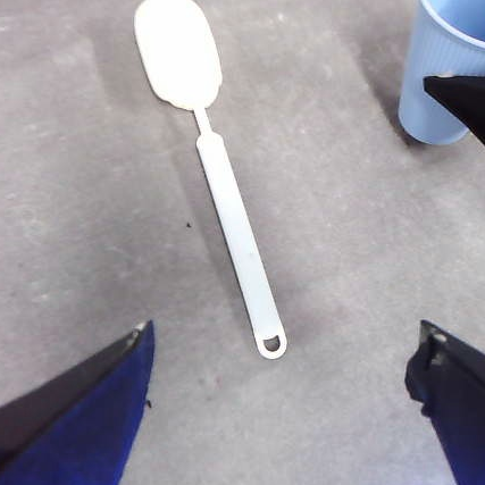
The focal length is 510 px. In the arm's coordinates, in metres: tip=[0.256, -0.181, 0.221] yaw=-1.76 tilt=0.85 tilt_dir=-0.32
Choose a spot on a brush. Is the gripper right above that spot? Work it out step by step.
Brush: pixel (240, 235)
Where the gripper would land: (237, 450)
Offset right in the picture ≈ -0.004 m
Offset up in the picture ≈ 0.137 m
Picture right, in the arm's axes = (cos(yaw), sin(yaw)) = (cos(-1.76), sin(-1.76)) = (-0.188, -0.982)
Picture up, in the arm's axes = (-sin(yaw), cos(yaw)) = (0.982, -0.188)
Move = offset right × picture right + offset up × picture up = -0.004 × (-0.188, -0.982) + 0.137 × (0.982, -0.188) = (0.135, -0.022) m
Target = tip + move = (0.256, -0.181) + (0.135, -0.022) = (0.391, -0.203) m
Length of the move = √(0.135² + (-0.022)²) = 0.137 m
Lined up (within 0.02 m)? 0.137 ≥ 0.02, so no
